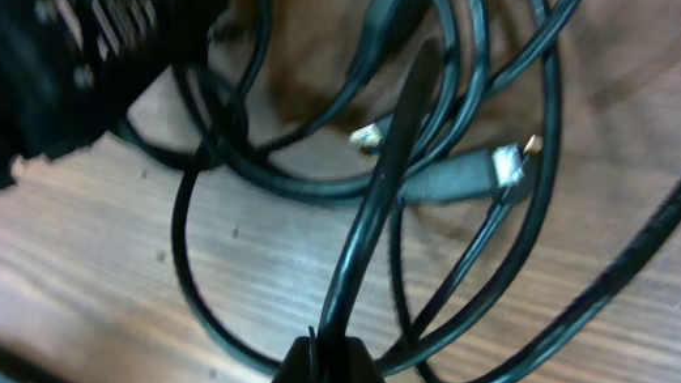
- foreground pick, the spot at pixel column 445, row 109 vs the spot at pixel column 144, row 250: The spot at pixel column 445, row 109
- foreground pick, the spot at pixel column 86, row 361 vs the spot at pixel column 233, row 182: The spot at pixel column 233, row 182
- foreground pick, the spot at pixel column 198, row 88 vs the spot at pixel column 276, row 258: The spot at pixel column 198, row 88
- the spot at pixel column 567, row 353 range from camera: 17.5 centimetres
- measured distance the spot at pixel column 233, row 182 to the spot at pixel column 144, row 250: 9.8 centimetres
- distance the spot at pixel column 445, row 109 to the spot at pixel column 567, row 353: 11.7 centimetres
